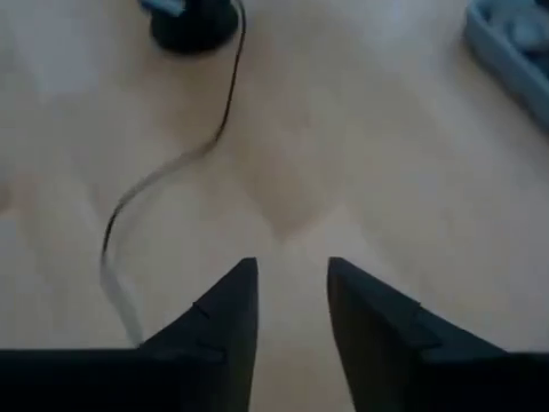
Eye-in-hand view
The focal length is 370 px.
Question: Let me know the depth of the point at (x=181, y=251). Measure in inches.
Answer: Approximately 8.3 inches.

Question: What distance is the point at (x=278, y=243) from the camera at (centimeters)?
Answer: 21.2 centimeters.

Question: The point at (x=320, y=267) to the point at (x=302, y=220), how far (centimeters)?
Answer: It comes to 2.9 centimeters.

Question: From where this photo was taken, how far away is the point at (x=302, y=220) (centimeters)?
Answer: 21.7 centimeters or so.

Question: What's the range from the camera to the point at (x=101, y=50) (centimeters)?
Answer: Estimated at 26.9 centimeters.

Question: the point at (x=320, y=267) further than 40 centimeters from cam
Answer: no

